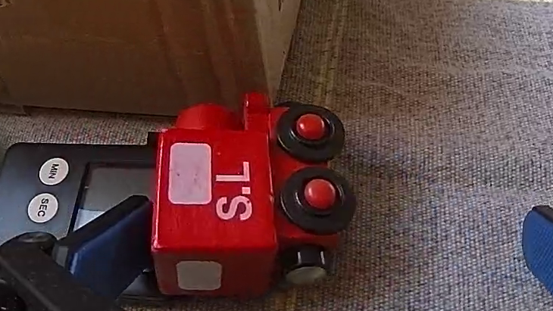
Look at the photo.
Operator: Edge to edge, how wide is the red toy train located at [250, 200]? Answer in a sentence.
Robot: Side to side, the width of the red toy train located at [250, 200] is about 4.4 cm.
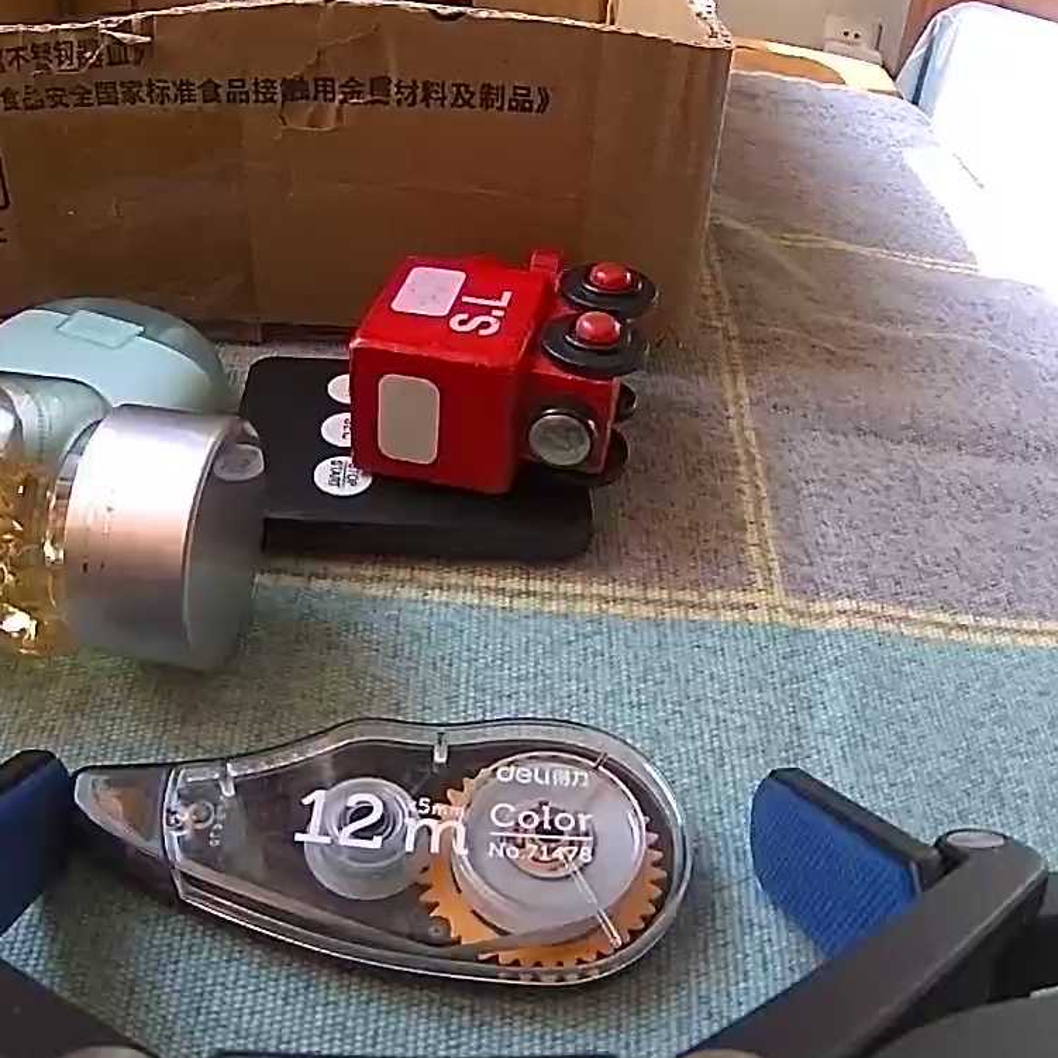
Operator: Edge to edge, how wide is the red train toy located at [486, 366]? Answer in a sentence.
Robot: Side to side, the width of the red train toy located at [486, 366] is about 4.7 cm.
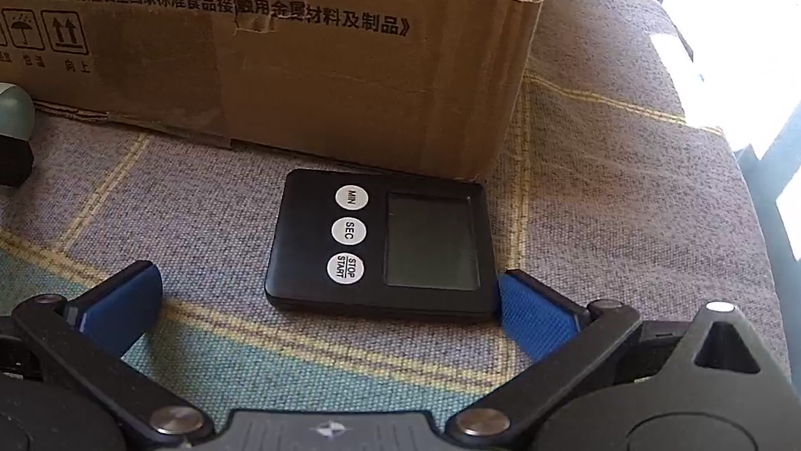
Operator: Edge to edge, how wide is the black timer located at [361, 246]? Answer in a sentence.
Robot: Side to side, the width of the black timer located at [361, 246] is about 6.8 cm.
